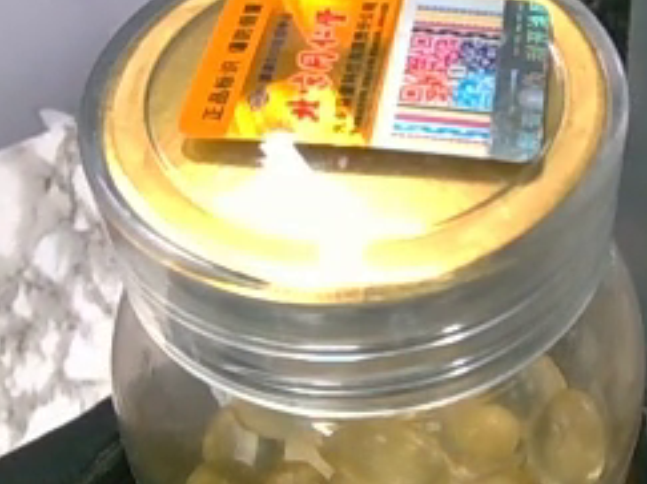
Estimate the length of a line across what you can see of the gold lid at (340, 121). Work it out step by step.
Physical size ≈ 3.4 cm
Opposite edges: (99, 121), (605, 121)
Size in pixels = 605 - 99 = 506 px
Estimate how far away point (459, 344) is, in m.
0.07
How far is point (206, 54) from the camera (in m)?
0.07
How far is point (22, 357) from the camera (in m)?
0.56
